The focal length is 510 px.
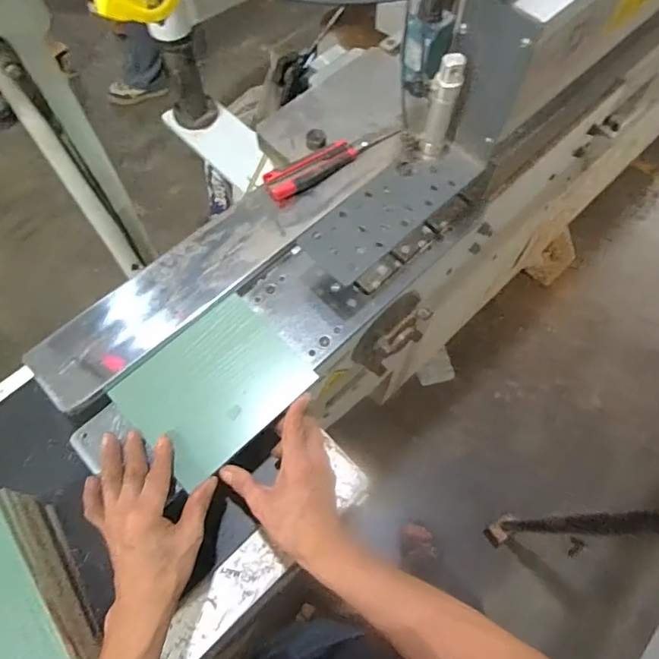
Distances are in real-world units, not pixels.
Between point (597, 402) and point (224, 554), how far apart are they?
4.508 feet

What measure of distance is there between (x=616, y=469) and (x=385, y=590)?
4.311 ft

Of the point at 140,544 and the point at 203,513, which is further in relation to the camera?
the point at 203,513

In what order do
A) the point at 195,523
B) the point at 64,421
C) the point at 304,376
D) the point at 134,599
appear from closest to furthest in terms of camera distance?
1. the point at 134,599
2. the point at 195,523
3. the point at 304,376
4. the point at 64,421

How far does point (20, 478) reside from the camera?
1.986ft

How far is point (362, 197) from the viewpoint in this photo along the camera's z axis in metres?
0.578

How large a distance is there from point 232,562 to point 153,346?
0.853ft

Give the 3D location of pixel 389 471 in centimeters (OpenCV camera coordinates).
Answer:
(17.2, 40.6, 145.0)

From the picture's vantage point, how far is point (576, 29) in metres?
0.493

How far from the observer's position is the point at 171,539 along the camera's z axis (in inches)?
18.09

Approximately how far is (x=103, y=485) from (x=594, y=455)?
144.2 centimetres

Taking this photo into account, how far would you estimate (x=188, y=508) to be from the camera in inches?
19.50

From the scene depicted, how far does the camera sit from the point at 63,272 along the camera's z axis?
5.660ft

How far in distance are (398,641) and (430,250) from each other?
1.378 feet

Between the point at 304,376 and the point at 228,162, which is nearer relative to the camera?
the point at 304,376

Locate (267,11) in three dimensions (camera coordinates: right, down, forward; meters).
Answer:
(-0.241, -1.243, 1.985)

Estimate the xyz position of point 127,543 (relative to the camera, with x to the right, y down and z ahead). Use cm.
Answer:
(-17.6, 18.6, 44.3)

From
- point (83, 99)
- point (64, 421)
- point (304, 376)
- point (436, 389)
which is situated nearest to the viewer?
point (304, 376)

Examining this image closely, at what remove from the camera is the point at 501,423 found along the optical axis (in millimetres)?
1534

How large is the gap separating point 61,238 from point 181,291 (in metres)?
1.377

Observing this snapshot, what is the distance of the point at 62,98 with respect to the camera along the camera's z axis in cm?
52.0

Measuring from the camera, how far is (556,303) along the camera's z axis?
1.707 m

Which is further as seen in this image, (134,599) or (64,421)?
(64,421)
